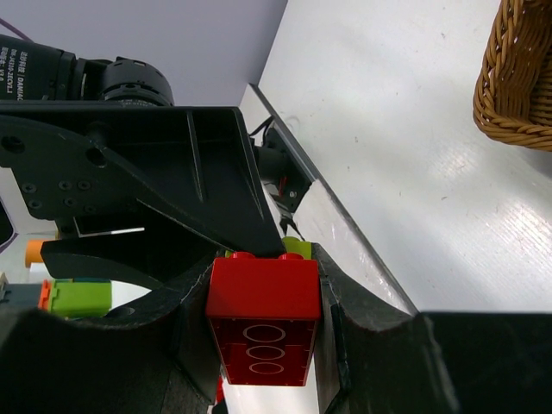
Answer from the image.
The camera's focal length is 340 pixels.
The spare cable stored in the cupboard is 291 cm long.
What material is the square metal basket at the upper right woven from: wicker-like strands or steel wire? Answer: Wicker
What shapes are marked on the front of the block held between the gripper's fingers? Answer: Three rounded outlines in a column
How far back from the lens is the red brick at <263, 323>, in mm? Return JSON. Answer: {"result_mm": 103}
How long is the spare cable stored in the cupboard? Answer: The spare cable is 291 cm long.
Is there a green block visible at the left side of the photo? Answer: Yes, a green block is visible at the left side.
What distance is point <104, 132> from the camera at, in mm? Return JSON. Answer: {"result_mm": 144}
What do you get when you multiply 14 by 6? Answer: Eighty-four
